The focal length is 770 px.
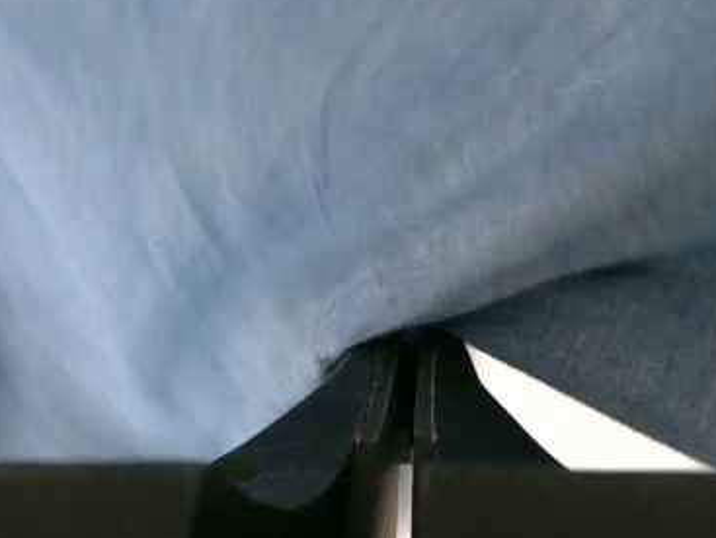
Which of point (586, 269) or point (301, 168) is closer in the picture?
point (586, 269)

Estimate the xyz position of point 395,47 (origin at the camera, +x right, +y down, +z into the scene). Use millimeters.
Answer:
(7, -39, 134)

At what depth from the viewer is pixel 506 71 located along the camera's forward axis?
12.2cm

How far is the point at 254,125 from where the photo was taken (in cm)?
16.5

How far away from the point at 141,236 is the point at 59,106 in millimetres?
41

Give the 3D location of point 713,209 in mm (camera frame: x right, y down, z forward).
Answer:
(53, -9, 108)

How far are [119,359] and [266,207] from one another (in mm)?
99

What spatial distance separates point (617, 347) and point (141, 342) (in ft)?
0.507

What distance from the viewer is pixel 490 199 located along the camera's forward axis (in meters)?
0.126

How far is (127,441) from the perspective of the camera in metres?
0.267

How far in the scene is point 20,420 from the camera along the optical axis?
1.009 ft

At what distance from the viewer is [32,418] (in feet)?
0.995

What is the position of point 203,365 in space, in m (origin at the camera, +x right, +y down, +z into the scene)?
(-0.042, 0.026, 0.218)

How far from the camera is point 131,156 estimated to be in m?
0.200

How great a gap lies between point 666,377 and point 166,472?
101 mm

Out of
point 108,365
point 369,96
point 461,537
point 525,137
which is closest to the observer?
point 461,537

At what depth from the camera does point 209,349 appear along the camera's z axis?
0.213 meters

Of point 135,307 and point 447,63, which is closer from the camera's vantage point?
point 447,63

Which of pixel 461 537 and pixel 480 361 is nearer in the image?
pixel 461 537

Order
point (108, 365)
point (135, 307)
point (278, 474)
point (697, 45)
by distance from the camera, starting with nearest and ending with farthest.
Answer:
point (278, 474)
point (697, 45)
point (135, 307)
point (108, 365)

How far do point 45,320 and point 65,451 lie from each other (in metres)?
0.061

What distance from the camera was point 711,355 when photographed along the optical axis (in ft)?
0.378
